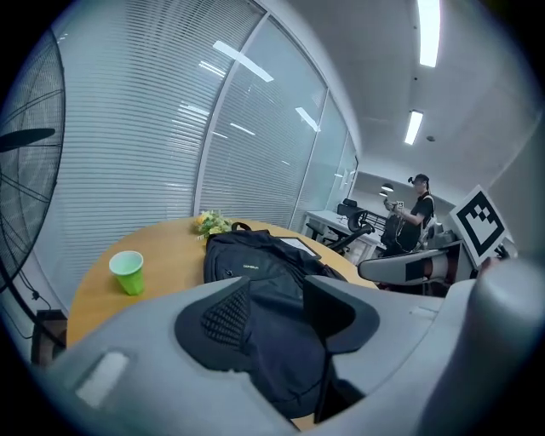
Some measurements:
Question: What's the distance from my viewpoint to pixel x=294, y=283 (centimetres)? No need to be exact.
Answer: 33 cm

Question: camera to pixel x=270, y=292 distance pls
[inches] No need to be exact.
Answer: 11 in

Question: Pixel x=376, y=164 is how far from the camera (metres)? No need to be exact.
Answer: 3.02 m

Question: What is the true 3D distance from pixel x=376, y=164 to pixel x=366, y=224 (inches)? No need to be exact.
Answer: 137 in

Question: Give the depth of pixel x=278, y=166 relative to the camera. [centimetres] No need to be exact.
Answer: 110 cm

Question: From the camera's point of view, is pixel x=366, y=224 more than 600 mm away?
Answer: Yes

